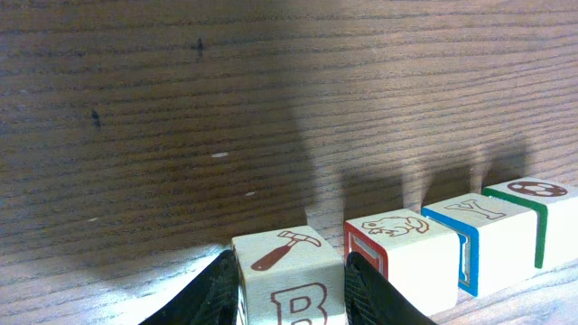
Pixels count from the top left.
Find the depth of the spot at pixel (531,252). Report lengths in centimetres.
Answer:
I'd say 11.5cm.
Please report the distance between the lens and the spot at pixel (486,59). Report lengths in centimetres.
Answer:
About 13.0cm.
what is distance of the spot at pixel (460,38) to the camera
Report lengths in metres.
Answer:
Around 0.124m.
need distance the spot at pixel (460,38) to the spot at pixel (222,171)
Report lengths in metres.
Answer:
Around 0.113m.
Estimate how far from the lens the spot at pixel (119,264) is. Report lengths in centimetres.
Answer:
Maybe 9.6cm.
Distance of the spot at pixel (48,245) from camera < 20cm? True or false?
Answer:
True
